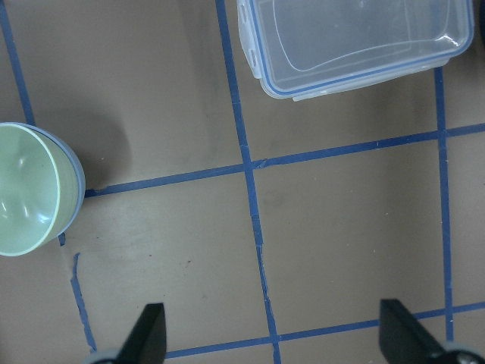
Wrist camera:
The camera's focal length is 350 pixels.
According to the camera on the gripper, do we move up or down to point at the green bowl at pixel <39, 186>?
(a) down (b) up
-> b
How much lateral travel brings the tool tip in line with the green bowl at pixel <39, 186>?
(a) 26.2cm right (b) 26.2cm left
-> b
